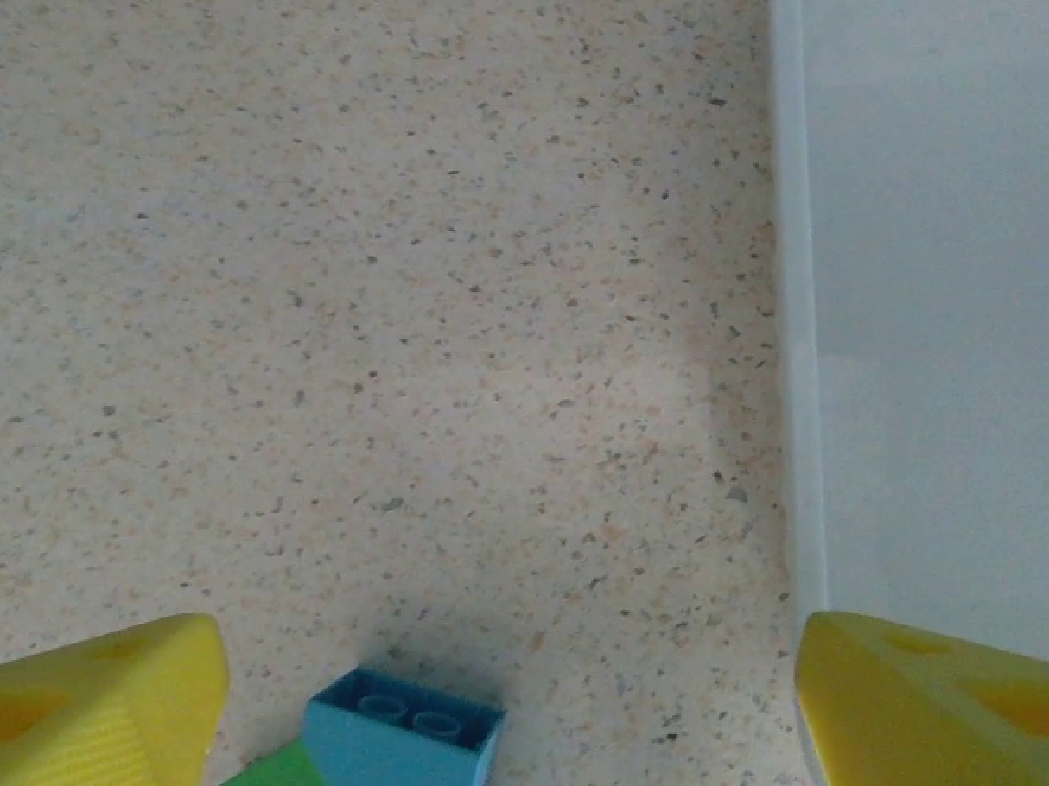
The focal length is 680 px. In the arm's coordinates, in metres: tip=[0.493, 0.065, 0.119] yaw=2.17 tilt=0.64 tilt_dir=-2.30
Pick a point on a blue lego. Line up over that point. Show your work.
Blue lego: at (386, 741)
Going straight down, the gripper lands at: (572, 572)
Gap right in the picture ≈ -0.046 m
Gap up in the picture ≈ -0.039 m
Picture right, in the arm's axes = (cos(yaw), sin(yaw)) = (cos(2.17), sin(2.17)) = (-0.564, 0.826)
Picture up, in the arm's axes = (-sin(yaw), cos(yaw)) = (-0.826, -0.564)
Move = gap right * picture right + gap up * picture up = -0.046 * (-0.564, 0.826) + (-0.039) * (-0.826, -0.564) = (0.058, -0.016) m
New position = tip + move = (0.493, 0.065) + (0.058, -0.016) = (0.551, 0.049) m
Length of the move = sqrt(0.058^2 + (-0.016)^2) = 0.060 m
Lined up already (within 0.02 m)? 0.060 >= 0.02, so no
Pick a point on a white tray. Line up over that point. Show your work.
White tray: at (913, 78)
Going straight down, the gripper lands at: (572, 572)
Gap right in the picture ≈ 0.102 m
Gap up in the picture ≈ 0.139 m
Picture right, in the arm's axes = (cos(yaw), sin(yaw)) = (cos(2.17), sin(2.17)) = (-0.564, 0.826)
Picture up, in the arm's axes = (-sin(yaw), cos(yaw)) = (-0.826, -0.564)
Move = gap right * picture right + gap up * picture up = 0.102 * (-0.564, 0.826) + 0.139 * (-0.826, -0.564) = (-0.172, 0.006) m
New position = tip + move = (0.493, 0.065) + (-0.172, 0.006) = (0.321, 0.071) m
Length of the move = sqrt((-0.172)^2 + 0.006^2) = 0.172 m
Lined up already (within 0.02 m)? 0.172 >= 0.02, so no
